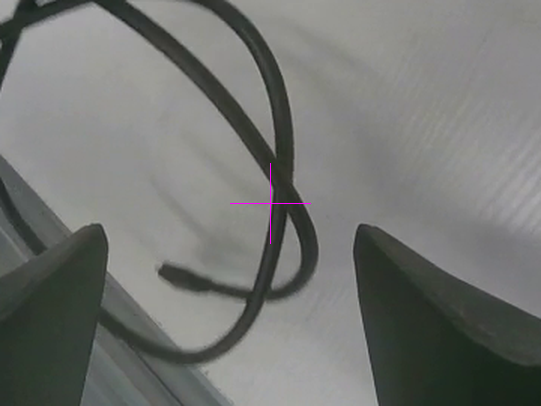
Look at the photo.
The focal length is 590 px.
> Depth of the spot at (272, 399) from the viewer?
approx. 27.7 cm
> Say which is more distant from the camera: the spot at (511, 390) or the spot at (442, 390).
the spot at (442, 390)
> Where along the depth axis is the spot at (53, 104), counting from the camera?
approx. 35.7 cm
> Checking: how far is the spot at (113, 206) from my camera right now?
approx. 32.9 cm
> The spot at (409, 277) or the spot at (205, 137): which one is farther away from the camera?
the spot at (205, 137)
